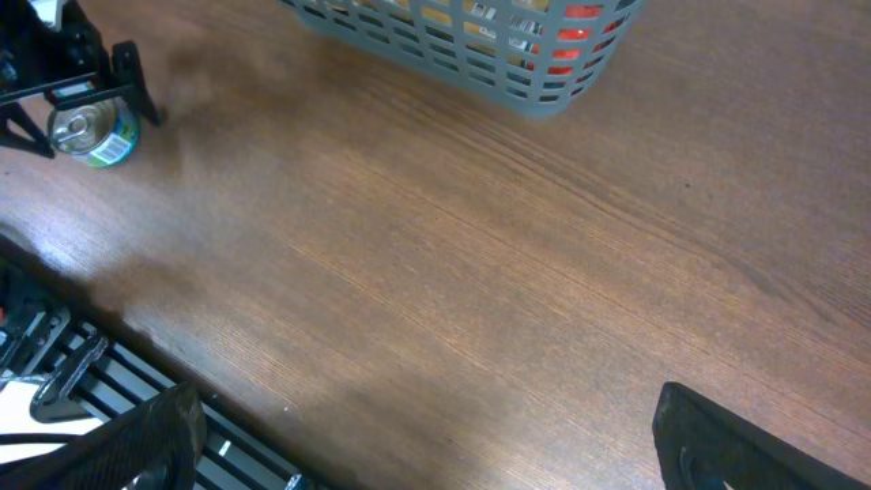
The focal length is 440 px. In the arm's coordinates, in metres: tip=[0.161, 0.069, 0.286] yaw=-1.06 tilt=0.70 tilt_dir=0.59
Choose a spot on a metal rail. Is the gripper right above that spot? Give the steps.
Metal rail: at (82, 368)
Spot straight below the gripper: (456, 375)
Gap right in the picture ≈ -0.329 m
Gap up in the picture ≈ 0.003 m
Picture right, in the arm's axes = (cos(yaw), sin(yaw)) = (cos(-1.06), sin(-1.06)) = (0.489, -0.872)
Picture up, in the arm's axes = (-sin(yaw), cos(yaw)) = (0.872, 0.489)
Move = gap right × picture right + gap up × picture up = -0.329 × (0.489, -0.872) + 0.003 × (0.872, 0.489) = (-0.158, 0.288) m
New position = tip + move = (0.161, 0.069) + (-0.158, 0.288) = (0.003, 0.357) m
Length of the move = √((-0.158)² + 0.288²) = 0.328 m
Lined up (within 0.02 m)? 0.328 ≥ 0.02, so no
